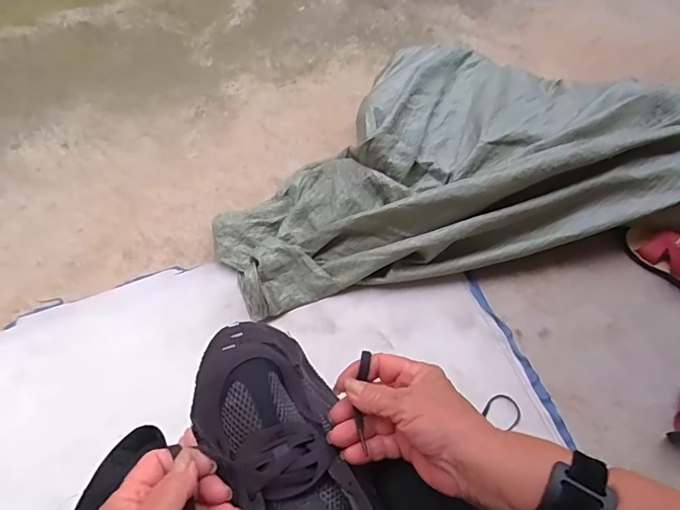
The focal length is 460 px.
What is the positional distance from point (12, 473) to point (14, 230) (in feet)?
1.68

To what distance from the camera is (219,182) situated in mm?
1083

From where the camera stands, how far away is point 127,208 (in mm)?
1026

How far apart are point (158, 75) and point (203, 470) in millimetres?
1236

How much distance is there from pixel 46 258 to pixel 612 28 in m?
1.45

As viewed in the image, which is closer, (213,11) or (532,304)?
(532,304)

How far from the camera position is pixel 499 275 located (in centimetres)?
93.9

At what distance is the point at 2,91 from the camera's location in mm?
1258

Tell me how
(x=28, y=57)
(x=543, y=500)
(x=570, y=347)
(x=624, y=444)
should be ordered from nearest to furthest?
1. (x=543, y=500)
2. (x=624, y=444)
3. (x=570, y=347)
4. (x=28, y=57)

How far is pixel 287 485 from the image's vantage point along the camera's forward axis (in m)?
0.31

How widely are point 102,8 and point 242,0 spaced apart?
43.8 centimetres

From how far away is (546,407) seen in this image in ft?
2.63

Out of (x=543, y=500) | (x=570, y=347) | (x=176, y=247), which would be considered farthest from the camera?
(x=176, y=247)

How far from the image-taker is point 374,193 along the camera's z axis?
88.5cm

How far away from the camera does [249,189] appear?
106.0 cm

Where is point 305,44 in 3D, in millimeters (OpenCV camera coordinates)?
(-101, -631, 1374)

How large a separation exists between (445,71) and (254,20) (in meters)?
0.73

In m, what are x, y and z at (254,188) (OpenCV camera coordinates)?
(-0.197, -0.155, 1.064)

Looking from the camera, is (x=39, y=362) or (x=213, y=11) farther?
(x=213, y=11)

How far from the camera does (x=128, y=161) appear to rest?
1.10 m

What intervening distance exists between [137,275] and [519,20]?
131.4 centimetres

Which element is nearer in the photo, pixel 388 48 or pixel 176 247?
pixel 176 247

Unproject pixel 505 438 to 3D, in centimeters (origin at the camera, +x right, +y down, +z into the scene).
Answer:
(10.5, 11.7, 28.6)
